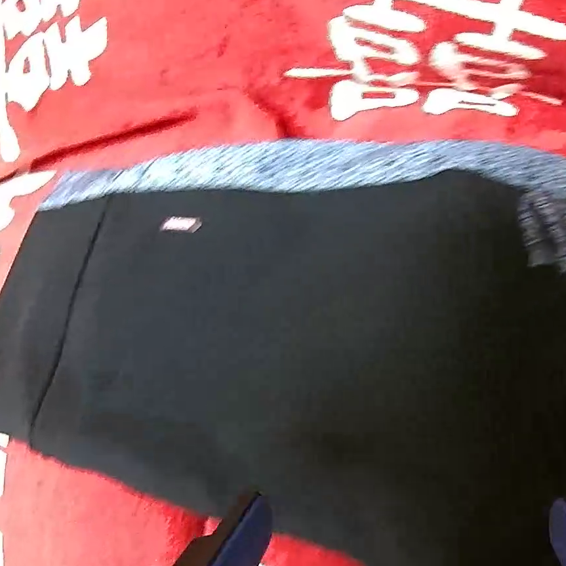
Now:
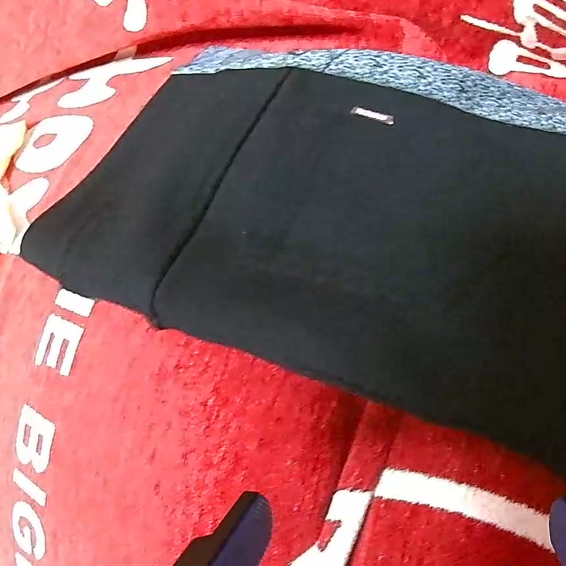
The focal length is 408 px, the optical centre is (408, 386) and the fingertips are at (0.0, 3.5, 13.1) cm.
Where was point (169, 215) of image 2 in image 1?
[36, 360]
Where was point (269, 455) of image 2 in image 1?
[140, 554]
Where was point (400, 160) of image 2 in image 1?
[211, 264]
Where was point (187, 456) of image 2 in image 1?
[84, 557]
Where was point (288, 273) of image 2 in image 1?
[124, 407]
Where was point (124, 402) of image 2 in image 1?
[40, 515]
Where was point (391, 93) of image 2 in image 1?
[194, 195]
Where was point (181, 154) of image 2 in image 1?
[40, 298]
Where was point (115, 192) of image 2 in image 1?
[1, 341]
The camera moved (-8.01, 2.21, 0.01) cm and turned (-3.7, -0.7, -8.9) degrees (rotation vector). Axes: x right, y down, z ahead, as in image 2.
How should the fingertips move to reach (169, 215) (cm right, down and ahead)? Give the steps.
Match in image 1: (36, 360)
Lens distortion: too large to triangulate
Depth ≈ 13.8 cm
Right of the camera ≈ -10.0 cm
Down from the camera ≈ -7.2 cm
Offset = (right, down, depth) - fingertips = (-10.0, -7.2, 13.8) - (0.0, 3.5, 13.1) = (-10.0, -10.7, 0.7) cm
Would closing now pinch that exact spot? no
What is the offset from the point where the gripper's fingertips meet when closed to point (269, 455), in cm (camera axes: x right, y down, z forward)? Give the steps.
Match in image 1: (140, 554)
Lens distortion: too large to triangulate
Depth ≈ 15.9 cm
Right of the camera ≈ -5.7 cm
Down from the camera ≈ 2.8 cm
Offset = (right, down, depth) - fingertips = (-5.7, 2.8, 15.9) - (0.0, 3.5, 13.1) = (-5.7, -0.7, 2.8) cm
Would closing now pinch that exact spot? no
